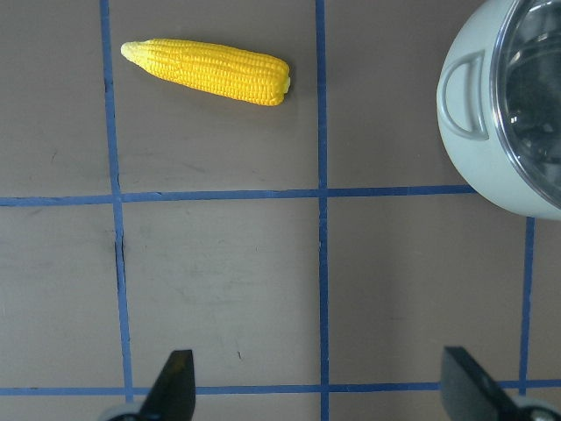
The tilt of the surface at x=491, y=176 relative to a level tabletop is 85 degrees.
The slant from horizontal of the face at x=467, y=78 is 68 degrees.
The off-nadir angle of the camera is 6 degrees.
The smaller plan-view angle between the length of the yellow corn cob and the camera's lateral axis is 12 degrees.
